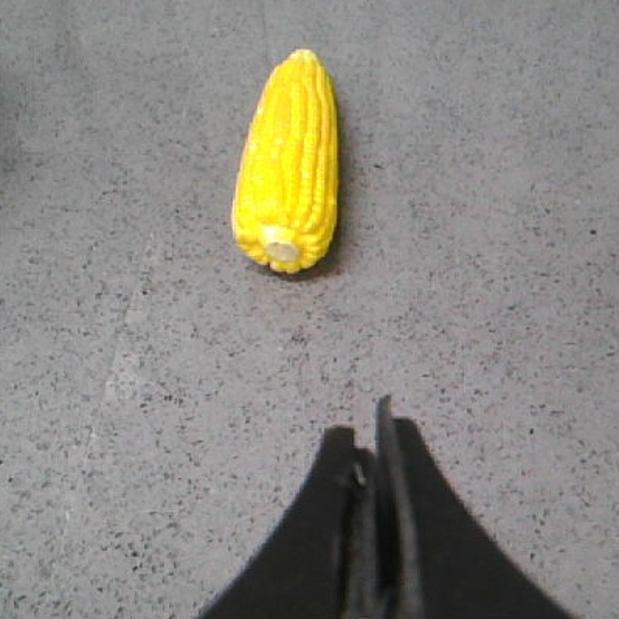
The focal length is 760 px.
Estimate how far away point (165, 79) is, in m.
0.511
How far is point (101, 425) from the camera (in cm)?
32.9
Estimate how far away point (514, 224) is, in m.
0.414
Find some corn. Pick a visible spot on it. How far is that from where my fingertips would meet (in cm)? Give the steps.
Where the fingertips would meet: pixel (377, 483), depth ≈ 11.7 cm
Corn: pixel (289, 171), depth ≈ 37.4 cm
Ahead = object depth - fingertip depth = 37.4 - 11.7 = 25.7 cm
Right of the fingertips ≈ -3.7 cm
Down from the fingertips ≈ -8.2 cm
Straight-line distance = √(ahead² + right² + down²) = √(25.7² + (-3.7)² + (-8.2)²) = 27.2 cm
